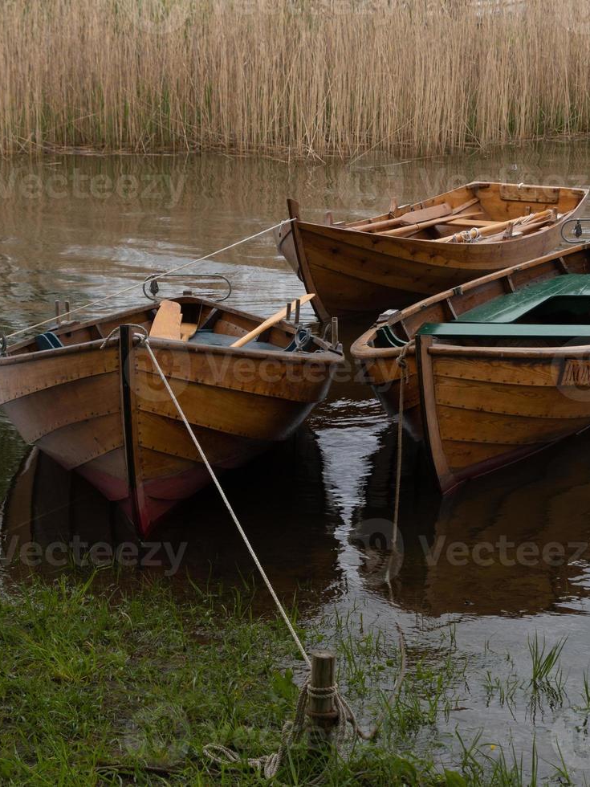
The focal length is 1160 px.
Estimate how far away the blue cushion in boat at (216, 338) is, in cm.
608.2
